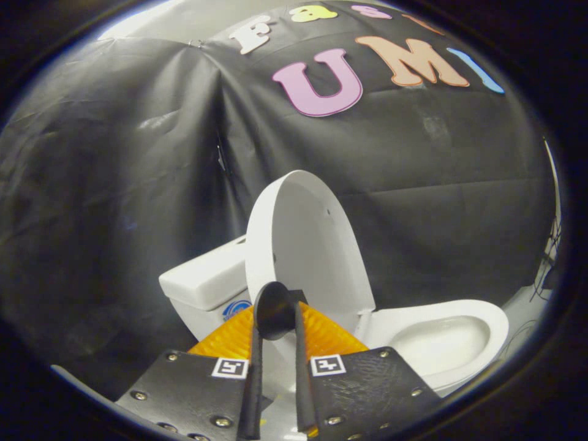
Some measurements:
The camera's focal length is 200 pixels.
Q1. Find a black cloth wall and give the pixel.
A1. <127, 184>

